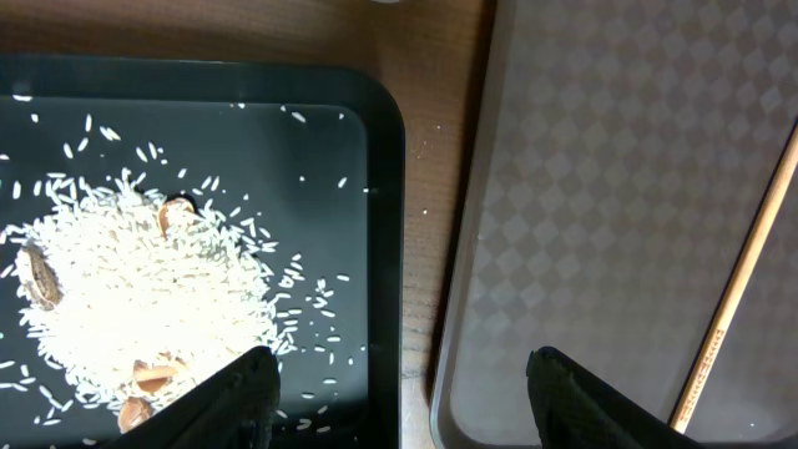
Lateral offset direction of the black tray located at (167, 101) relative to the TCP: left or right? left
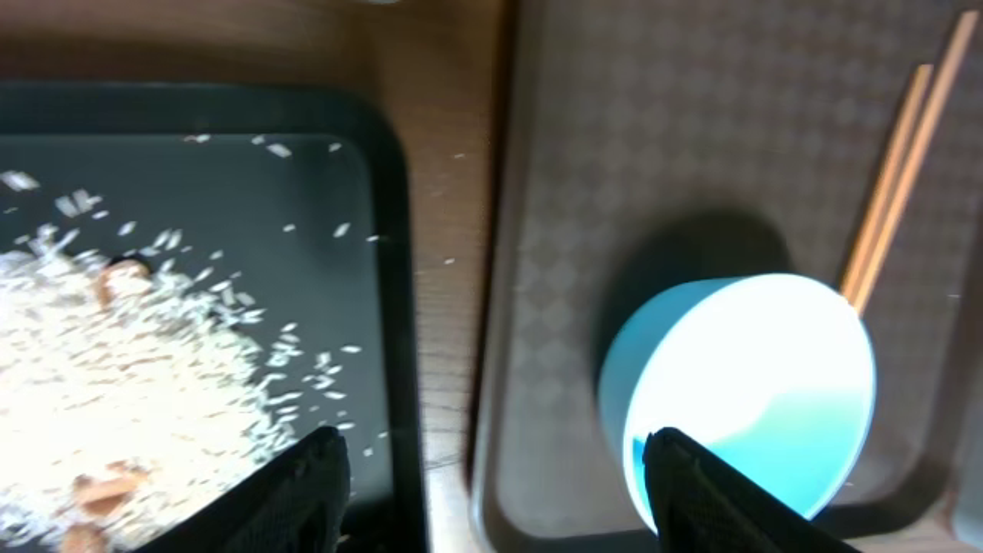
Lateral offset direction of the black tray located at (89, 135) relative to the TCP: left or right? left
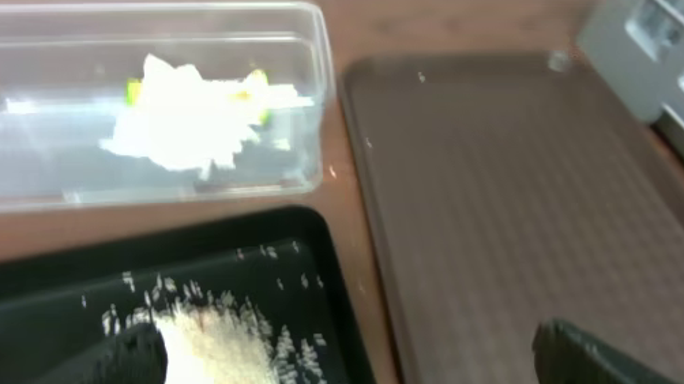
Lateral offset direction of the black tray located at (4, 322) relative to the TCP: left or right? left
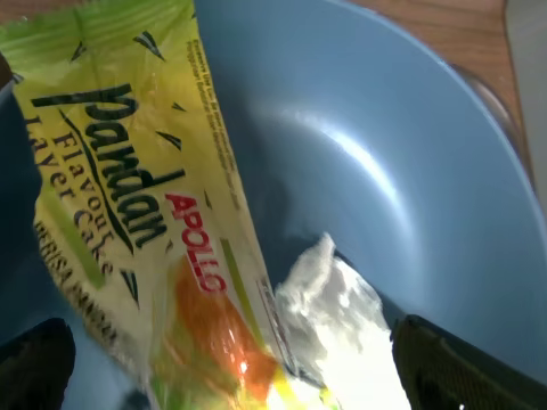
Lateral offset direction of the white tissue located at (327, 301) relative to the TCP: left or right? right
